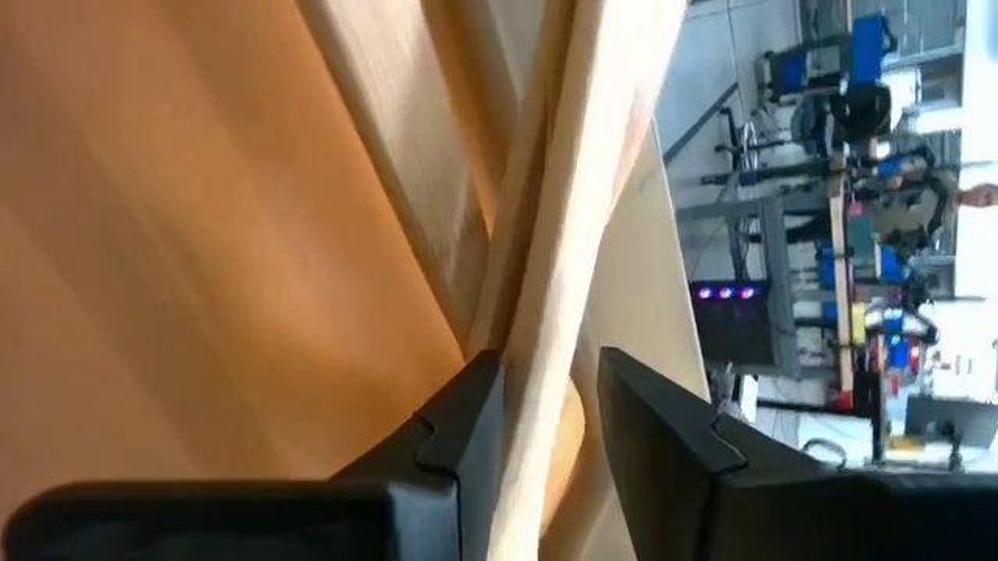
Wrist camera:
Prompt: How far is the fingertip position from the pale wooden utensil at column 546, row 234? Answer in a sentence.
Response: The distance from the fingertips to the pale wooden utensil at column 546, row 234 is 3 cm.

